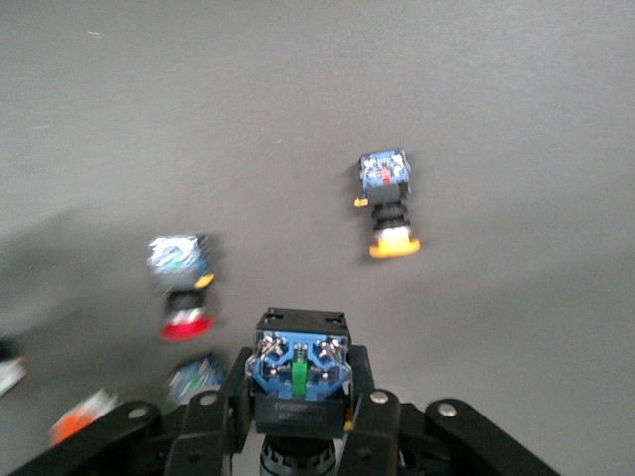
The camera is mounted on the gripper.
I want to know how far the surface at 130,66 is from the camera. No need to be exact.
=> It's 30 centimetres away.
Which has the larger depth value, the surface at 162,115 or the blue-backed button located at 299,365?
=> Looks like the surface at 162,115.
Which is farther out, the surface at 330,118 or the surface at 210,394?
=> Probably the surface at 330,118.
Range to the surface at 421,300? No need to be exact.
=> Close to 32 centimetres.
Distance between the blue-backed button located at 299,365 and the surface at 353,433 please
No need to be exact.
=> About 4 centimetres.
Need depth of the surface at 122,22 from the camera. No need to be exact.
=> Estimated at 29 centimetres.
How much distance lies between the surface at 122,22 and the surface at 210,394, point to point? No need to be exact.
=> ~30 centimetres
